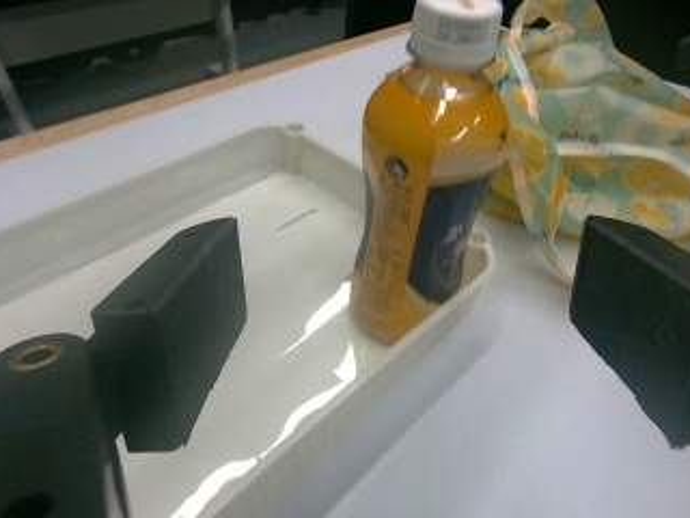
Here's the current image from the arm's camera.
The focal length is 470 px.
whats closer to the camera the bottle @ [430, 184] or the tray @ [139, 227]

The bottle is in front.

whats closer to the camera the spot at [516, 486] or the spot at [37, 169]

The spot at [516, 486] is in front.

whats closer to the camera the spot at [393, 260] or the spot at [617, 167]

The spot at [393, 260] is in front.

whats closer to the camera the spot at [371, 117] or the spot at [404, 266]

The spot at [371, 117] is in front.

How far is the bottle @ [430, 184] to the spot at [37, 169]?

I'd say 32.6 cm.

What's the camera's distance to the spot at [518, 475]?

It's roughly 20.7 cm from the lens.

